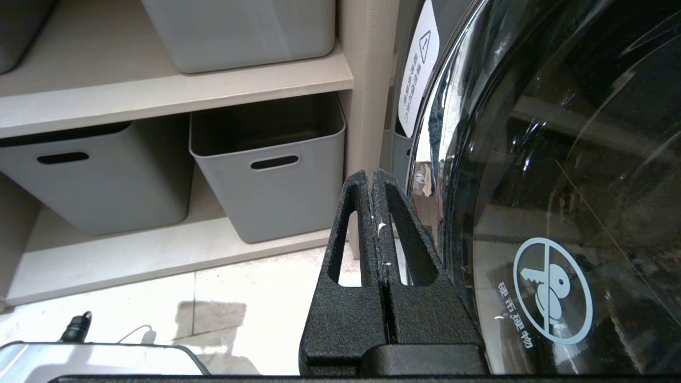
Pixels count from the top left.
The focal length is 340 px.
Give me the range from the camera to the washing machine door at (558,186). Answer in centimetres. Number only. 16.9
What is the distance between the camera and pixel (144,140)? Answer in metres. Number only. 0.618
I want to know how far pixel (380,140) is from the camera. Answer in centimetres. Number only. 51.4
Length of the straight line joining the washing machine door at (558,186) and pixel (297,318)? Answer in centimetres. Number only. 64.1
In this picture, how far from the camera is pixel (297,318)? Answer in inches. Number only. 28.2
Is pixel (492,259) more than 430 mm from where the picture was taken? No
